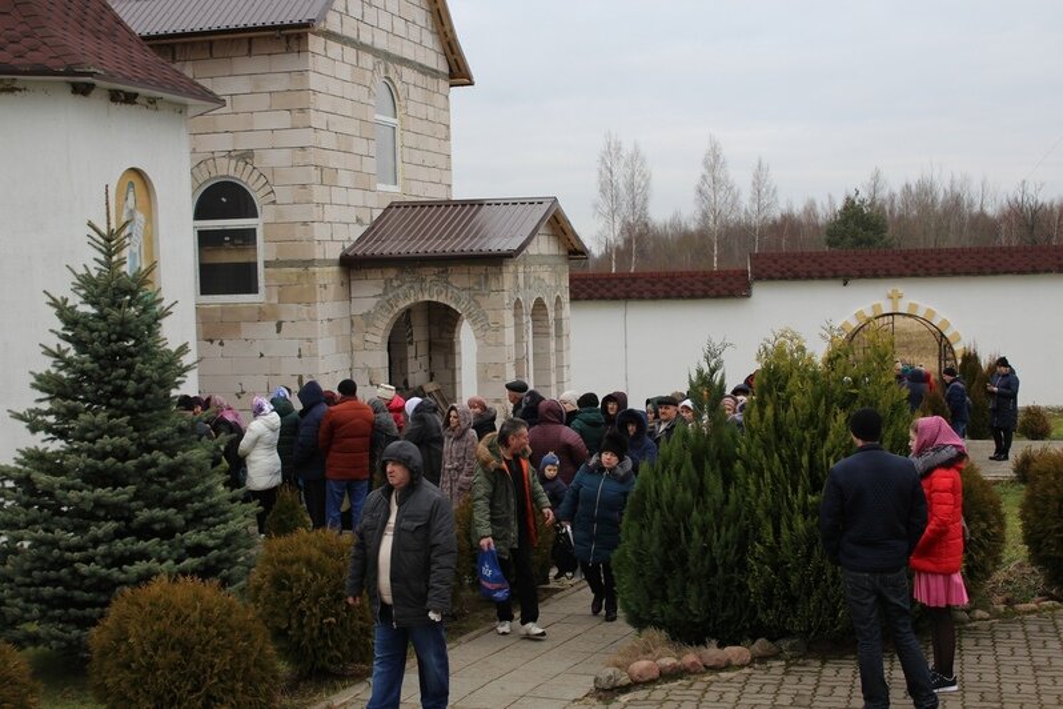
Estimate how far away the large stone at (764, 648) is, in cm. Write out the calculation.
Opposite edges: (749, 649), (780, 649)
Real size ≈ 20.7 cm
Size in pixels = 780 - 749 = 31 px
Focal length ≈ 1370 px
Distance = focal length × real size / size in pixels = 1370 × 20.7 / 31 = 914.8 cm
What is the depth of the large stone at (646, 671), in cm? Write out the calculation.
Opposite edges: (627, 671), (660, 671)
Real size ≈ 21.4 cm
Size in pixels = 660 - 627 = 33 px
Distance = focal length × real size / size in pixels = 1370 × 21.4 / 33 = 888.4 cm
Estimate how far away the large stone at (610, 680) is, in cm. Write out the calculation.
Opposite edges: (593, 684), (628, 675)
Real size ≈ 22.8 cm
Size in pixels = √((628 - 593)² + (684 - 675)²) = 36 px
Distance = focal length × real size / size in pixels = 1370 × 22.8 / 36 = 867.7 cm
